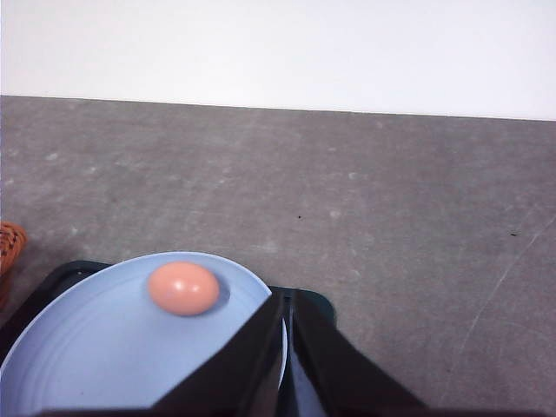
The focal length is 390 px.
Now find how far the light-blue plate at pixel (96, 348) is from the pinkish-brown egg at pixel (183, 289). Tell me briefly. They're about 8.0 cm apart.
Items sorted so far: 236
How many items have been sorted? So far, 236 items have been sorted.
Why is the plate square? The plate isn't square; it has a rounded shape.
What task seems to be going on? Picking up or placing an egg
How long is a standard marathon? About 42.2 kilometres
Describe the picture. A pinkish-brown egg sits on a light-blue plate over something black on a dark grey surface, with part of an orange-brown woven item at the left edge and a blurry dark gripper in front.
